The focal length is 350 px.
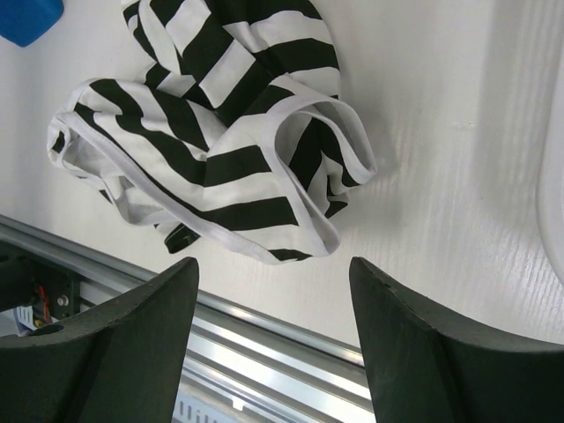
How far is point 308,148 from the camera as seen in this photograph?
0.222m

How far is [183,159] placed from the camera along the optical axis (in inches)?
10.30

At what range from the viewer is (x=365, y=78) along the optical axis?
0.790 feet

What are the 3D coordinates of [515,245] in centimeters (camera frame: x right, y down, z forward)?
(14.6, 1.9, 21.3)

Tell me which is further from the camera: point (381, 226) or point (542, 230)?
point (381, 226)

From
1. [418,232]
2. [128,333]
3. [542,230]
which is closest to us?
[128,333]

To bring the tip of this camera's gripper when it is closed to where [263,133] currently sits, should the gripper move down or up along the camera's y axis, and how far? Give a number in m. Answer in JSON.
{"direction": "up", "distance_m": 0.064}

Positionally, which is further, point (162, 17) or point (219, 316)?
point (219, 316)

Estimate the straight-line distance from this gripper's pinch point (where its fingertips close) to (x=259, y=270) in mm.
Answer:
159

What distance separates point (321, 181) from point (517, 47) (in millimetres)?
138

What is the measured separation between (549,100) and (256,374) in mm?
305

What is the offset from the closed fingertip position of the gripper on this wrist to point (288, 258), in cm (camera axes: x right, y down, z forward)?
(0.8, 1.0, 9.0)

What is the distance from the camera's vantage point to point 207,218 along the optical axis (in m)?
0.257

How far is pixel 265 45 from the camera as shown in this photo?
0.222 meters

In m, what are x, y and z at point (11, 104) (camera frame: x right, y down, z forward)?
(-0.356, -0.145, 0.449)

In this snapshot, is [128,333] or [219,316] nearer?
[128,333]

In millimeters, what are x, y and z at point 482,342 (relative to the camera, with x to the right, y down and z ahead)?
(36, 23, 62)

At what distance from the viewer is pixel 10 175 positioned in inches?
18.68

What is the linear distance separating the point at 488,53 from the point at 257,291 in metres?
0.244

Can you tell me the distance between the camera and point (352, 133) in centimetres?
21.1

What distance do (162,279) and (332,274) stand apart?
18.2 cm

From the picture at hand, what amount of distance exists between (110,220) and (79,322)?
34.3 centimetres

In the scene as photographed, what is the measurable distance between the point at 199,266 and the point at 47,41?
322mm

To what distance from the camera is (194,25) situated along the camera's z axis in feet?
0.680

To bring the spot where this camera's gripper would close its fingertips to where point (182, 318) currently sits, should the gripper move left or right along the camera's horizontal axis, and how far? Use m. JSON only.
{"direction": "left", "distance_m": 0.032}

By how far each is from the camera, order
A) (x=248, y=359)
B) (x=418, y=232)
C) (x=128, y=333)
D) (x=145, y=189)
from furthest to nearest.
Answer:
(x=248, y=359) > (x=145, y=189) > (x=418, y=232) > (x=128, y=333)

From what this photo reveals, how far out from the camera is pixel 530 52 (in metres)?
0.197
